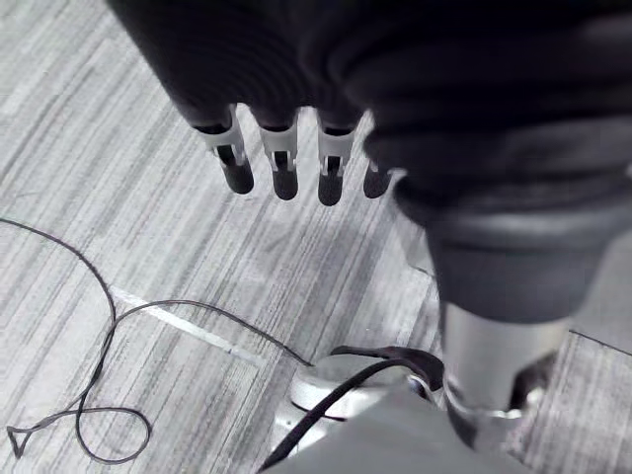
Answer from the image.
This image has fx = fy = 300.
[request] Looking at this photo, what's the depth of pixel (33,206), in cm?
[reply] ~55.7 cm
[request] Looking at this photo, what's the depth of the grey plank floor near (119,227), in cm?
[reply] ~54.6 cm
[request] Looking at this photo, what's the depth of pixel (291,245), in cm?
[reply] ~53.4 cm
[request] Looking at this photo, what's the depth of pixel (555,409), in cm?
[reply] ~46.0 cm
